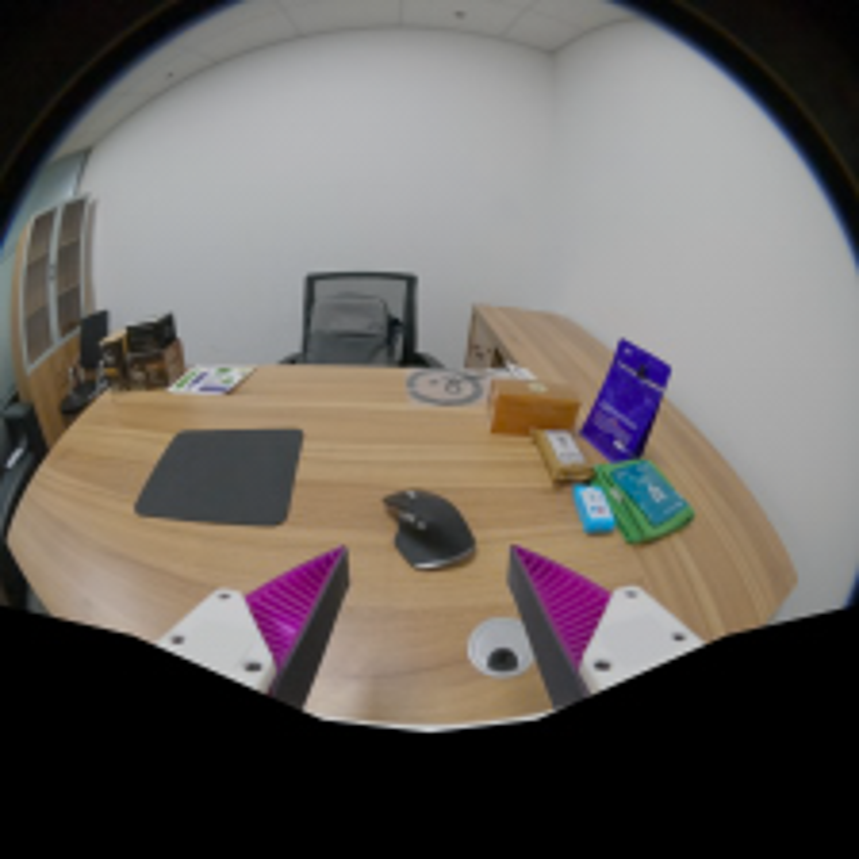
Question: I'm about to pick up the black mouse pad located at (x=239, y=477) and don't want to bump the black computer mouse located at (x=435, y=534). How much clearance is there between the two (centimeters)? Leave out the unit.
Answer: 12

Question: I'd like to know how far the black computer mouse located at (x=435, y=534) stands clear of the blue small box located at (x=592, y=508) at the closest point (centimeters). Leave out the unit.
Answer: 16

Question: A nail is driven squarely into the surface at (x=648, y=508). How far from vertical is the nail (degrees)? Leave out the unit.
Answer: 9

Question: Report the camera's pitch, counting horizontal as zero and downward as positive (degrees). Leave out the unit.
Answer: 34

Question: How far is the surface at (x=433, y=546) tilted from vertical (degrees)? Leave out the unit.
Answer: 68

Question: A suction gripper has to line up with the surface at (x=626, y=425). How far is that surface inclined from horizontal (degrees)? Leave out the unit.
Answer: 80

